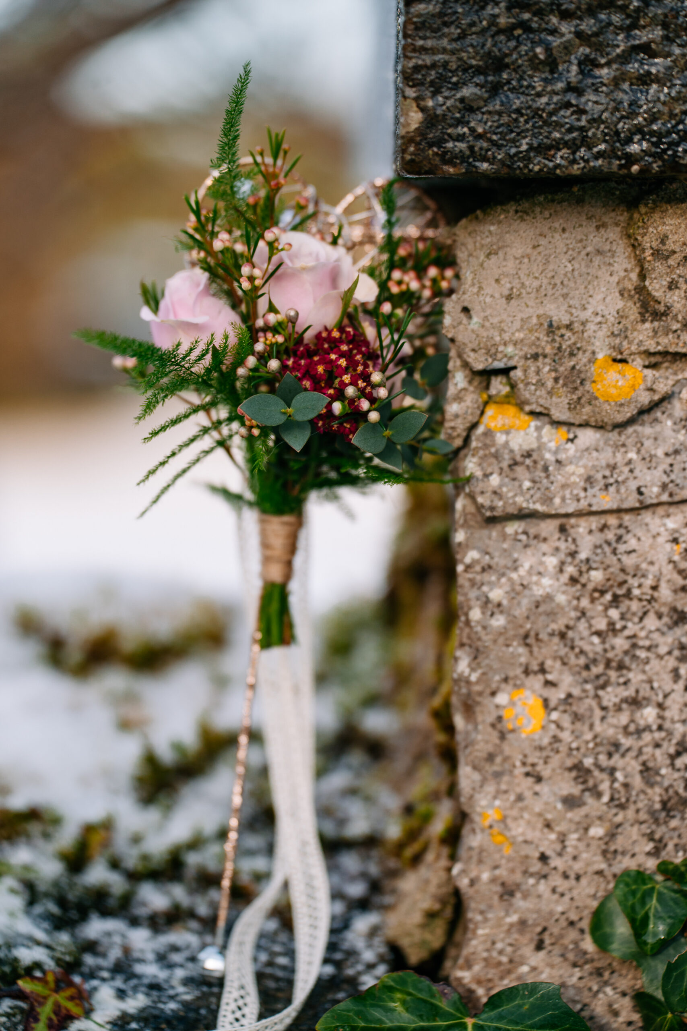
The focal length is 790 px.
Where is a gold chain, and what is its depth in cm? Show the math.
Position in the image: (236, 794)
Opposite edges: (217, 945), (258, 630)
Apparent span = √((258 - 217)² + (945 - 630)²) = 318 px
Physical span ≈ 15.1 cm
Depth = focal length · physical span / apparent span = 790 · 15.1 / 318 = 37.5 cm
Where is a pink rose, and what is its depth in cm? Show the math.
Position in the image: (312, 280)
Opposite edges: (255, 257), (373, 300)
Apparent span = √((373 - 255)² + (300 - 257)²) = 126 px
Physical span ≈ 4.9 cm
Depth = focal length · physical span / apparent span = 790 · 4.9 / 126 = 30.7 cm
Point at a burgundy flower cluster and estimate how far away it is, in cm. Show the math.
Position in the image: (336, 373)
Opposite edges: (328, 329), (347, 439)
Apparent span = √((347 - 328)² + (439 - 329)²) = 112 px
Physical span ≈ 4.3 cm
Depth = focal length · physical span / apparent span = 790 · 4.3 / 112 = 30.3 cm
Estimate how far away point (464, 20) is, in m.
0.268
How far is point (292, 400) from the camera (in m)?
0.295
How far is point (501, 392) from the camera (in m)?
0.321
